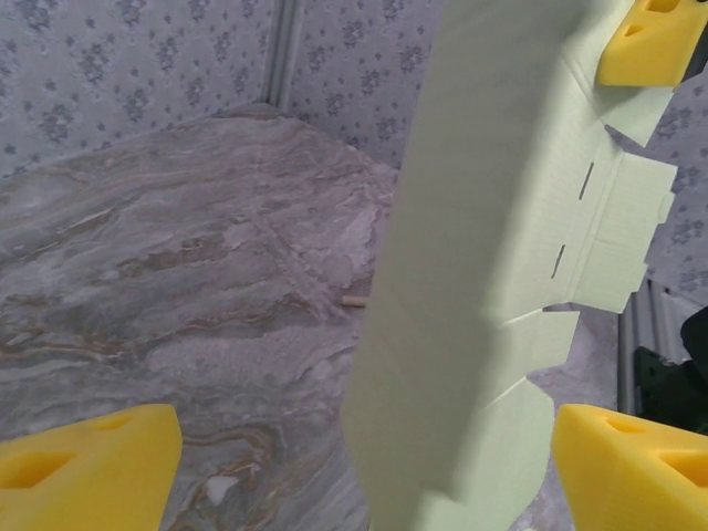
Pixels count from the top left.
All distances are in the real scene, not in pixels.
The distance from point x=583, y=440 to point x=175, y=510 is 29.6 cm.
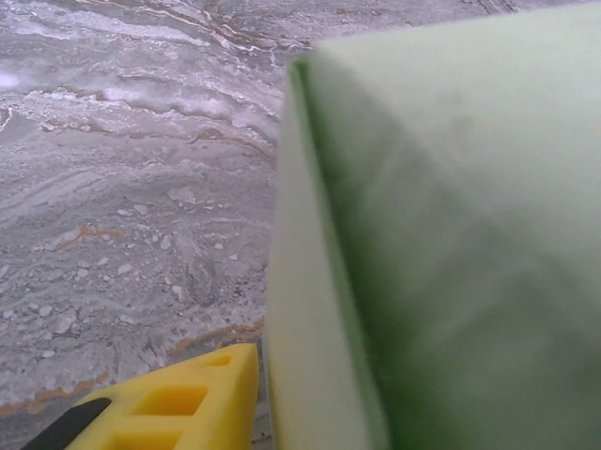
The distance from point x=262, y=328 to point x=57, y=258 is 7.1 cm.
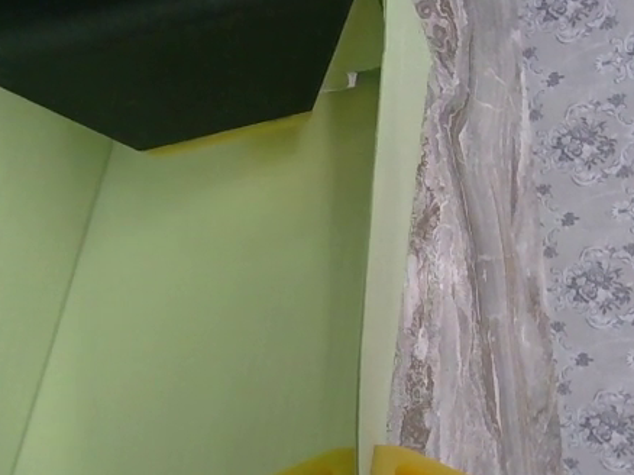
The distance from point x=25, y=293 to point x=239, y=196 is 6.3 cm.
